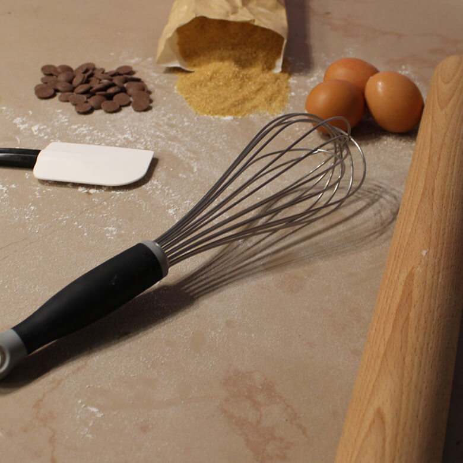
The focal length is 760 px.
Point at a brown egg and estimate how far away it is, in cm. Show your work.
Location: (393, 101)
Endpoints: (374, 74), (412, 128)
Span in the image = √((412 - 374)² + (128 - 74)²) = 66 px
Real span ≈ 5.4 cm
Distance = focal length · real span / span in the image = 760 · 5.4 / 66 = 62.2 cm
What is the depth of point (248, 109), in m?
0.675
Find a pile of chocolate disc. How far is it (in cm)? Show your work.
Location: (94, 88)
Endpoints: (36, 85), (149, 94)
Span in the image = √((149 - 36)² + (94 - 85)²) = 113 px
Real span ≈ 10.2 cm
Distance = focal length · real span / span in the image = 760 · 10.2 / 113 = 68.6 cm
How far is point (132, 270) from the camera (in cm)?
49.5
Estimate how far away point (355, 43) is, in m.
0.785
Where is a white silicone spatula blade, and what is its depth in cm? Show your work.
Location: (91, 164)
Endpoints: (35, 163), (148, 165)
Span in the image = √((148 - 35)² + (165 - 163)²) = 113 px
Real span ≈ 8.9 cm
Distance = focal length · real span / span in the image = 760 · 8.9 / 113 = 59.9 cm
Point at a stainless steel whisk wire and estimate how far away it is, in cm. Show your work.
Location: (268, 207)
Endpoints: (163, 248), (355, 141)
Span in the image = √((355 - 163)² + (248 - 141)²) = 220 px
Real span ≈ 16.6 cm
Distance = focal length · real span / span in the image = 760 · 16.6 / 220 = 57.3 cm
